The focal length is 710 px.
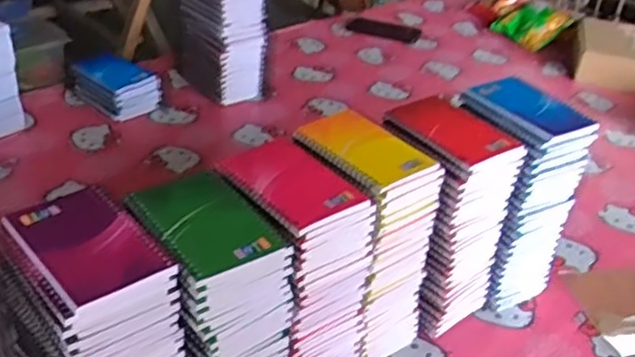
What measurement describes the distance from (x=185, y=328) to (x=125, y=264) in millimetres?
78

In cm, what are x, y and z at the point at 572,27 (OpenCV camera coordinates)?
(58.6, -34.8, 162.6)

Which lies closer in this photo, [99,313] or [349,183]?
[99,313]

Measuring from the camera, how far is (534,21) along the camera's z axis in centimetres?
166.3

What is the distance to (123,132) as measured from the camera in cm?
121.0

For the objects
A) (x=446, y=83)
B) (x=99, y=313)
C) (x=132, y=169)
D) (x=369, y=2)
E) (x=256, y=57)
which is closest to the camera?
(x=99, y=313)

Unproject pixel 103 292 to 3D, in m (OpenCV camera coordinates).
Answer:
(-0.150, 0.080, 0.498)

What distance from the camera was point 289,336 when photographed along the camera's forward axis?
0.651 meters

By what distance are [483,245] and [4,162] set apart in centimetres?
73.2

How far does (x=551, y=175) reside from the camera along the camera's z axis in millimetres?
800

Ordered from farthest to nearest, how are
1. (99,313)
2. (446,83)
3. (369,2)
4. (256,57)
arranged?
(369,2) → (446,83) → (256,57) → (99,313)

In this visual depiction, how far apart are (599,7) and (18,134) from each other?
152.2cm

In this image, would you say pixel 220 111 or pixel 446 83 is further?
pixel 446 83

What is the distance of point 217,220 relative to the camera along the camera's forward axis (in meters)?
0.582

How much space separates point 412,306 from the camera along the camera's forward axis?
796mm

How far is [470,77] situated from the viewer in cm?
150.1

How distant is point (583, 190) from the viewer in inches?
50.54

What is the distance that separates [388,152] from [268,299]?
0.651 ft

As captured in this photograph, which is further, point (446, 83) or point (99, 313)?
point (446, 83)

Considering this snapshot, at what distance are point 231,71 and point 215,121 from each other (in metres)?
0.096

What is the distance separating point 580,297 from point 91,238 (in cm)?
64.6

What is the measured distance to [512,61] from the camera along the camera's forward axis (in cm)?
153.8

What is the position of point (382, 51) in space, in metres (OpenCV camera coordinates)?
(0.146, -0.284, 1.583)
